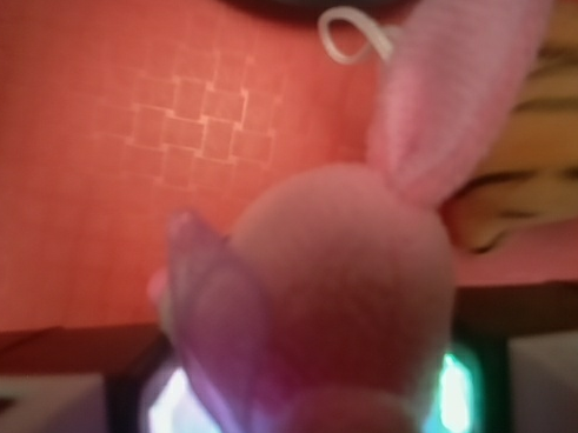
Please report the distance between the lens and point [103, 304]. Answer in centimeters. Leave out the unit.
10.0
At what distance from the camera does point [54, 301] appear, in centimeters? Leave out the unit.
9.8
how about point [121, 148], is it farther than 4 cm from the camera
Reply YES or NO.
YES.
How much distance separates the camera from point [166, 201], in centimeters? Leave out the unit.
10.0
